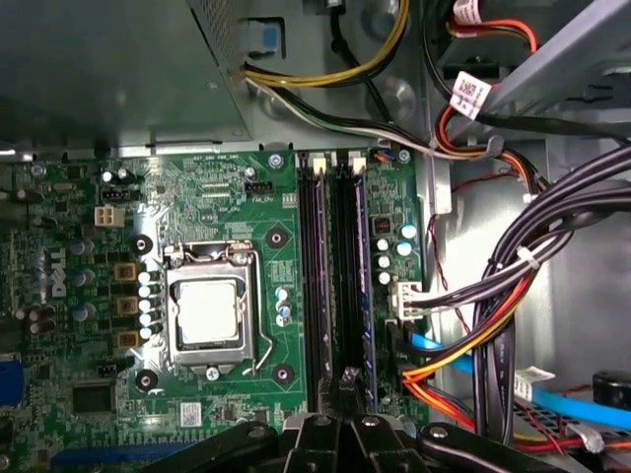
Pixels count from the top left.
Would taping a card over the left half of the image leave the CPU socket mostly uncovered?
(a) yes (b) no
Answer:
(b) no
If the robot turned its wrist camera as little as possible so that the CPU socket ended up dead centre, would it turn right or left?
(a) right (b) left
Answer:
(b) left
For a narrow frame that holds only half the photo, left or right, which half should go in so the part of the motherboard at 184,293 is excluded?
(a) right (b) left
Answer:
(a) right
